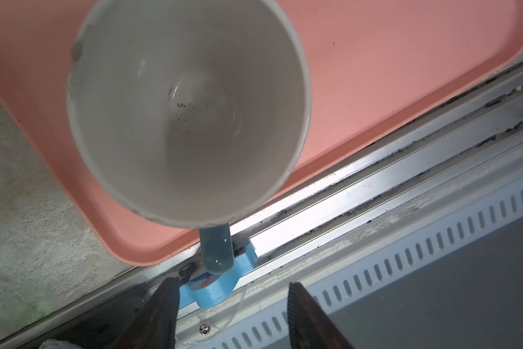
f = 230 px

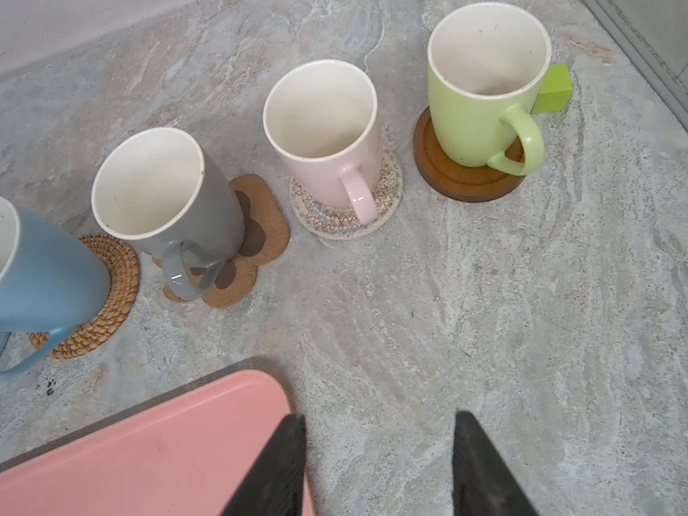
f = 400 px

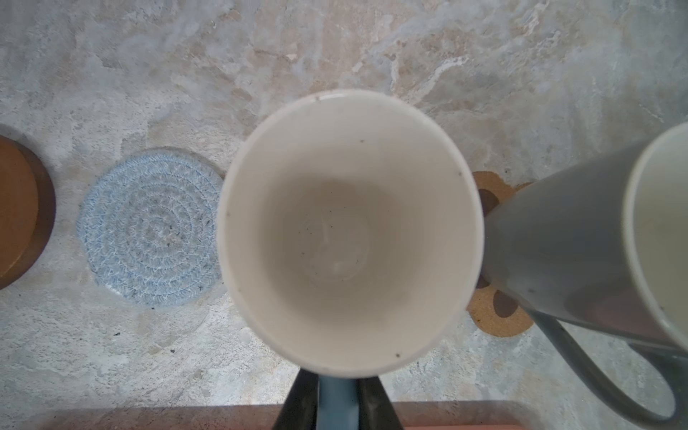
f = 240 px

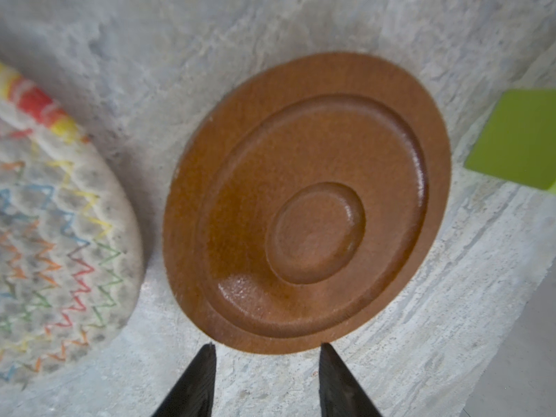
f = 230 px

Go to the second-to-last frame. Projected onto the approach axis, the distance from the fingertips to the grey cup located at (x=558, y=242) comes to 3.0cm.
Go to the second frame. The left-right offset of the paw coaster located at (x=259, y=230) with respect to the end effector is 10.5cm left.
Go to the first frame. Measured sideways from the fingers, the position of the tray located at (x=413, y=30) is 13.9cm right.
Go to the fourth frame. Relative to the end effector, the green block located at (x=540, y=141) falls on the right.
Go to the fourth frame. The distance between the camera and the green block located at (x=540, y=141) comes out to 8.3cm.
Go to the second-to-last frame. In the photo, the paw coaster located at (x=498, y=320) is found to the right of the gripper.
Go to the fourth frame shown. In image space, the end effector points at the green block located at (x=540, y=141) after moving up.
